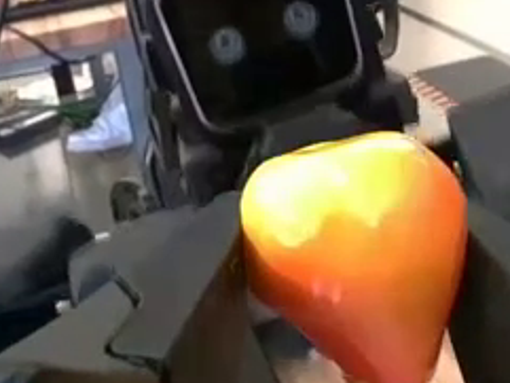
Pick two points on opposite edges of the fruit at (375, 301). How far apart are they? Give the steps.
True size ≈ 2.4 cm
Edges: (276, 310), (457, 295)
Size in the image = √((457 − 276)² + (310 − 295)²) = 182 px
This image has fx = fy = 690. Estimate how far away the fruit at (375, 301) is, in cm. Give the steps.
Distance from the camera = focal length × true size / size in the image = 690 × 2.4 / 182 = 9.1 cm
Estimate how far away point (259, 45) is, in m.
0.168
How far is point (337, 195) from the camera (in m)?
0.086
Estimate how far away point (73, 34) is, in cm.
141.4
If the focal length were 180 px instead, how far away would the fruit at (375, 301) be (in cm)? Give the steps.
Distance from the camera = focal length × true size / size in the image = 180 × 2.4 / 182 = 2.4 cm
